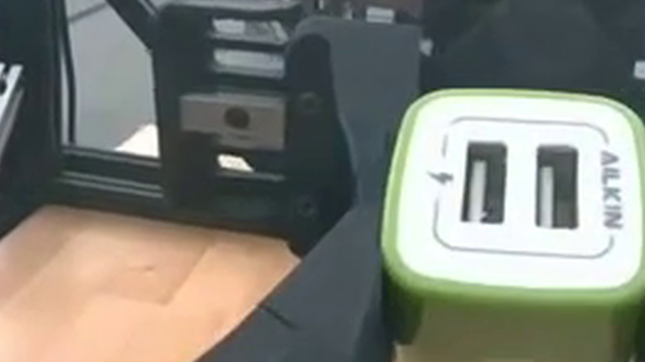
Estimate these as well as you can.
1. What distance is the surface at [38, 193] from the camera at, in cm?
66.2 cm
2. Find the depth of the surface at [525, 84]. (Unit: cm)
18.8 cm
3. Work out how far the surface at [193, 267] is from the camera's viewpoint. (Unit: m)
0.595 m
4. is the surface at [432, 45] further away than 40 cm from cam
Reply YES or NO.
NO
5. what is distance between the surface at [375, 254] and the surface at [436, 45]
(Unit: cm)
11.5 cm
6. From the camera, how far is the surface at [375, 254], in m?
0.090 m
